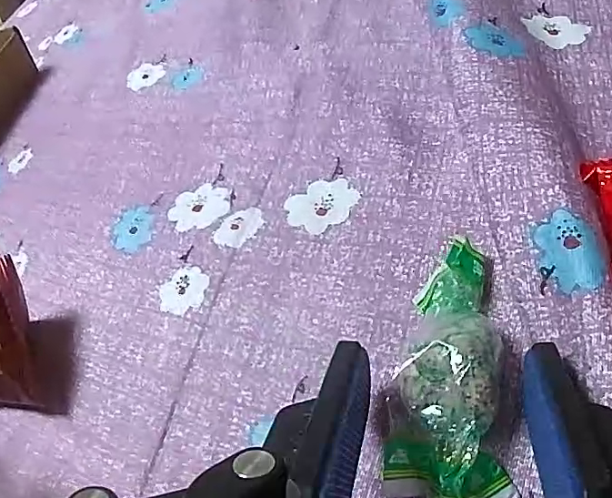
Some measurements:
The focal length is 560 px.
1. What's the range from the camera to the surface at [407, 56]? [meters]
0.210 m
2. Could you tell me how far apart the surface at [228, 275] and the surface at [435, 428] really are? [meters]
0.088 m
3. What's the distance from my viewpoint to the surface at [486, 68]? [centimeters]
16.8 cm
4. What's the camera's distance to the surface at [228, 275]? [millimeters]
176 mm
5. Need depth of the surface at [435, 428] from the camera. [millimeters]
110 mm
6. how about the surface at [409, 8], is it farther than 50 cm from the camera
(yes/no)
No
